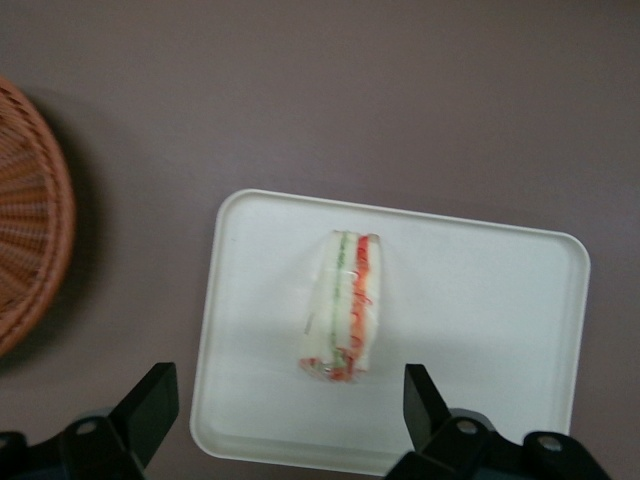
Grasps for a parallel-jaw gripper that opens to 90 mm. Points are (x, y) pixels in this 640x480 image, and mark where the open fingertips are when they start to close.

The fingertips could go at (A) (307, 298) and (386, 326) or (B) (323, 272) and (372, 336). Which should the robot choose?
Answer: A

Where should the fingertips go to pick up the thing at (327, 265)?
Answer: [[308, 295], [387, 313]]

